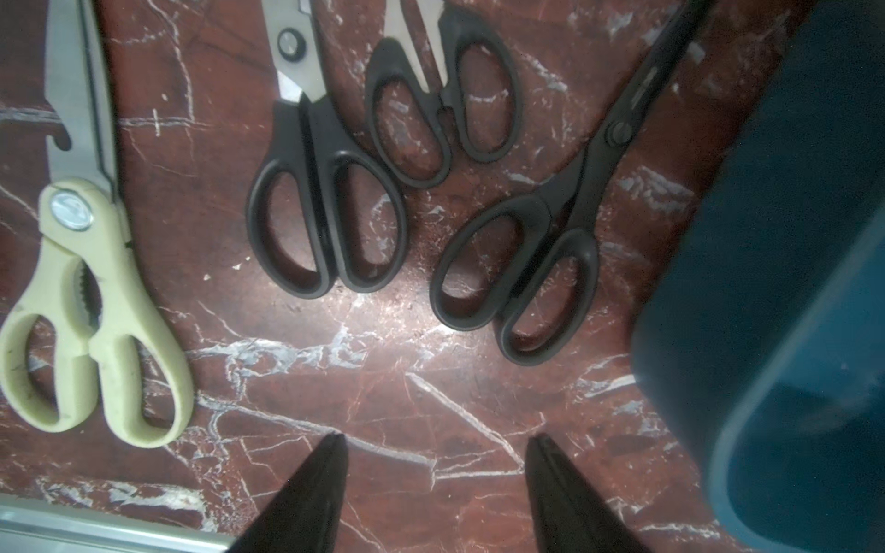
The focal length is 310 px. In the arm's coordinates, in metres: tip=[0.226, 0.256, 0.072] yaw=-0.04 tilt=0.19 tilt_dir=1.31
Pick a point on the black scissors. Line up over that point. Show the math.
Black scissors: pixel (456, 29)
Going straight down, the gripper lands at: (431, 344)
Offset right in the picture ≈ 0.007 m
Offset up in the picture ≈ 0.122 m
Picture right, in the arm's axes = (cos(yaw), sin(yaw)) = (cos(-0.04), sin(-0.04)) = (0.999, -0.040)
Picture up, in the arm's axes = (-sin(yaw), cos(yaw)) = (0.040, 0.999)
Move = offset right × picture right + offset up × picture up = 0.007 × (0.999, -0.040) + 0.122 × (0.040, 0.999) = (0.012, 0.122) m
New position = tip + move = (0.226, 0.256) + (0.012, 0.122) = (0.238, 0.378) m
Distance to move = √(0.012² + 0.122²) = 0.123 m
Already lined up (within 0.02 m)? 0.123 ≥ 0.02, so no
